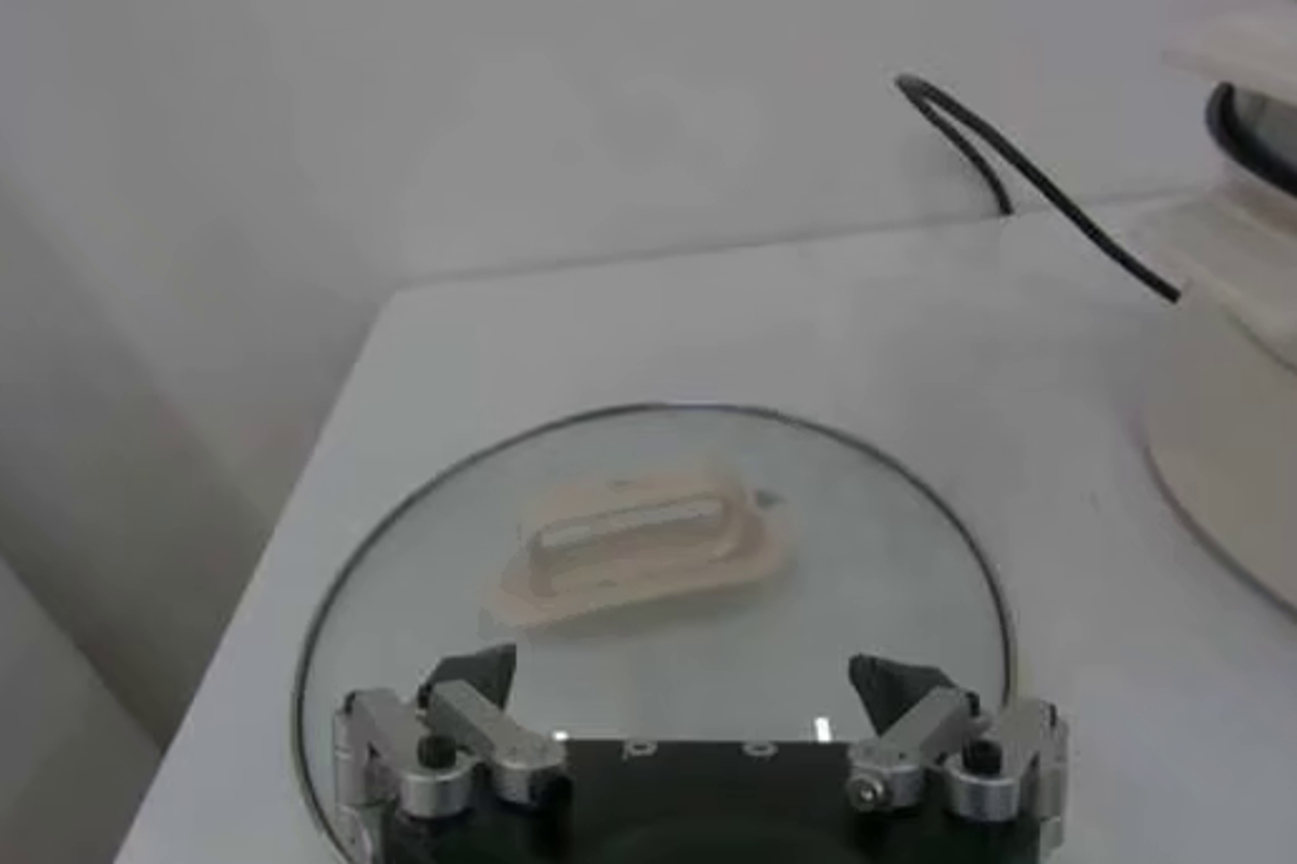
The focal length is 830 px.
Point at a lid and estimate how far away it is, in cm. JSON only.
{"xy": [734, 555], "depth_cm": 31.2}
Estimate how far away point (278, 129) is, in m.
0.538
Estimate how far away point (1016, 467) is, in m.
0.388
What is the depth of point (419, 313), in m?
0.573
